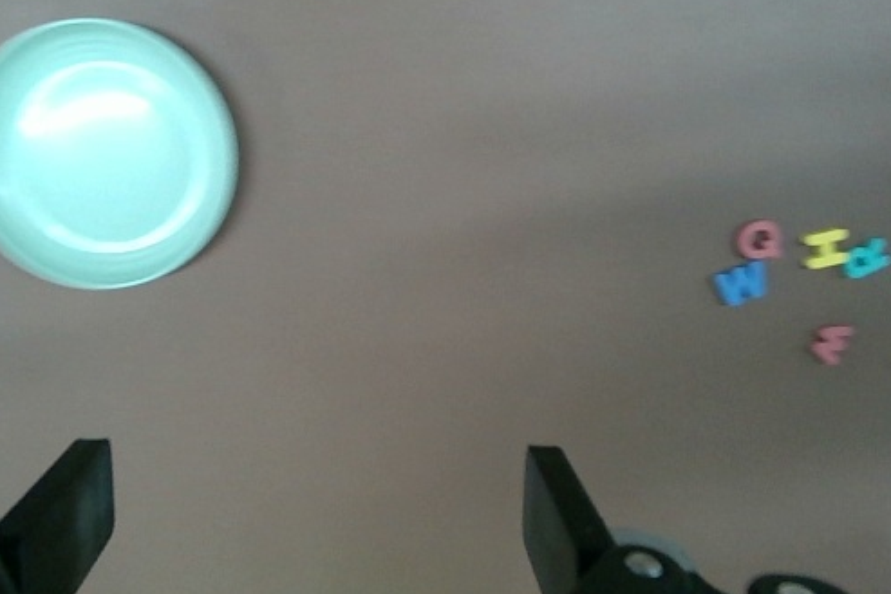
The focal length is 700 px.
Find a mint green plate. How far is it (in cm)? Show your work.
Position in the image: (94, 143)
Endpoints: (94, 18), (94, 287)
Size in the image = 287 − 18 = 269 px
Real size ≈ 19.9 cm
Distance from the camera = focal length × real size / size in the image = 700 × 19.9 / 269 = 51.8 cm
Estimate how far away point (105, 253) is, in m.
0.54
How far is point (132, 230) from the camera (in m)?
0.54
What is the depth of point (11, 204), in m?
0.53
